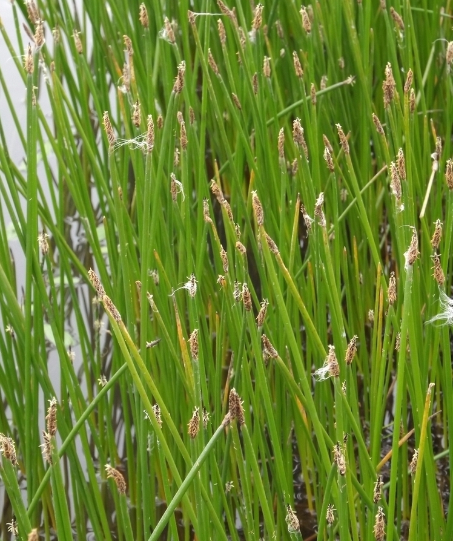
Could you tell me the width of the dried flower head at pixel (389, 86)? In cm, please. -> 0.6
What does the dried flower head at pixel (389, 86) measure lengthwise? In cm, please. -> 2.0
